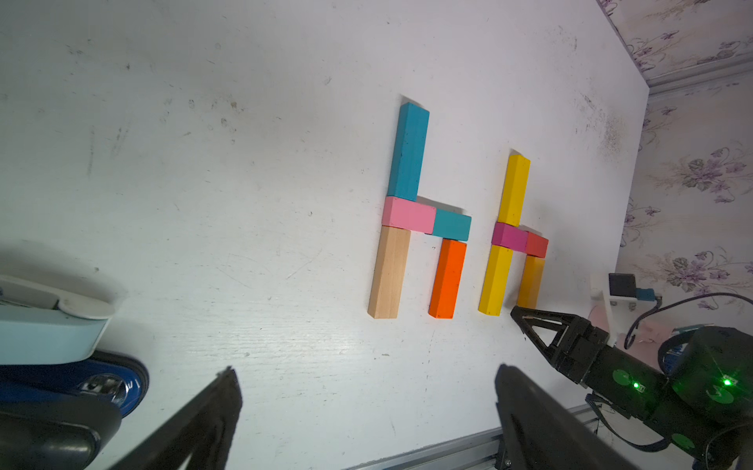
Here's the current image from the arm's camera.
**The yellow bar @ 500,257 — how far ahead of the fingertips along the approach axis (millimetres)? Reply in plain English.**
Roughly 248 mm.

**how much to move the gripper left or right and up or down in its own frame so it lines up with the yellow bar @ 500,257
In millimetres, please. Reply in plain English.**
Move 176 mm right and 105 mm down.

